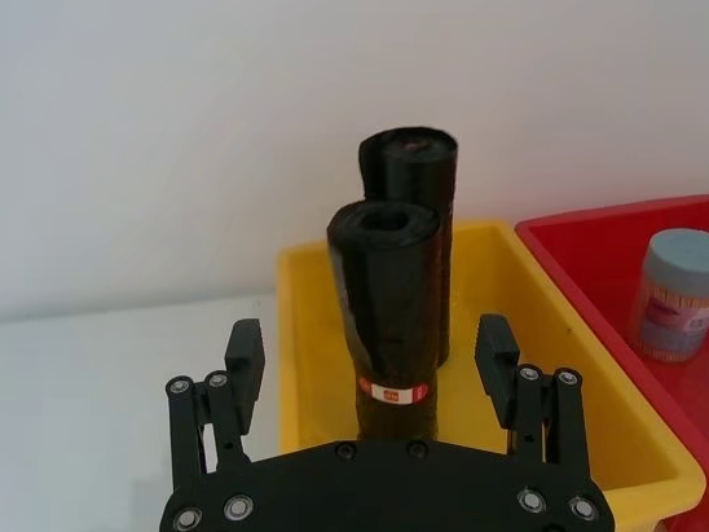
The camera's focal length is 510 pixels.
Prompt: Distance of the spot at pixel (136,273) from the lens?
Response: 17.9 inches.

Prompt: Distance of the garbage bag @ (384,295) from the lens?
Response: 8.7 inches.

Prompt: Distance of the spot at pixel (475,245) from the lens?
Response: 16.9 inches.

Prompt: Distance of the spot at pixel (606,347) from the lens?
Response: 11.6 inches.

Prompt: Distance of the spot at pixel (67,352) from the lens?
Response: 15.8 inches.

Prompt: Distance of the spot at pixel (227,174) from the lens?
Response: 16.2 inches.

